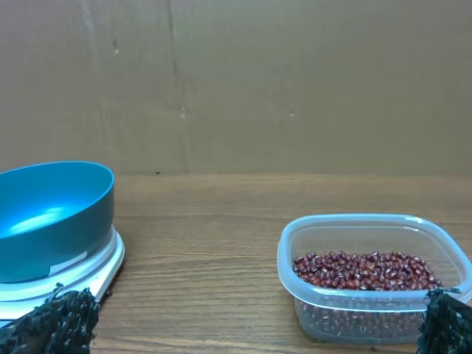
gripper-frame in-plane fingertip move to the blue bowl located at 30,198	left: 28.2 centimetres and down: 11.1 centimetres
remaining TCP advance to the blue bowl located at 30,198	28.9 centimetres
